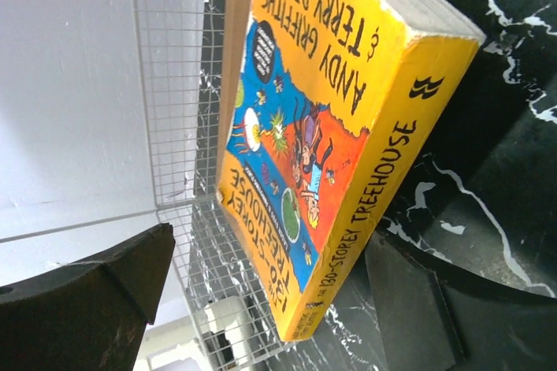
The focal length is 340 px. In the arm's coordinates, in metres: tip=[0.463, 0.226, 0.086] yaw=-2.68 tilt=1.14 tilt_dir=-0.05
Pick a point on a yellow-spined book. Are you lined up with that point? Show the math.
Yellow-spined book: pixel (354, 63)
Spot straight below the gripper: (297, 224)
Error right in the image ≈ 0.032 m
Error up in the image ≈ 0.070 m
Image right, in the arm's axes = (cos(yaw), sin(yaw)) = (cos(-2.68), sin(-2.68)) = (-0.895, -0.445)
Image up, in the arm's axes = (-sin(yaw), cos(yaw)) = (0.445, -0.895)
Move = error right × image right + error up × image up = 0.032 × (-0.895, -0.445) + 0.070 × (0.445, -0.895) = (0.003, -0.077) m
New position = tip + move = (0.463, 0.226) + (0.003, -0.077) = (0.466, 0.149) m
Distance to move = √(0.003² + (-0.077)²) = 0.077 m
Lined up (within 0.02 m)? 0.077 ≥ 0.02, so no
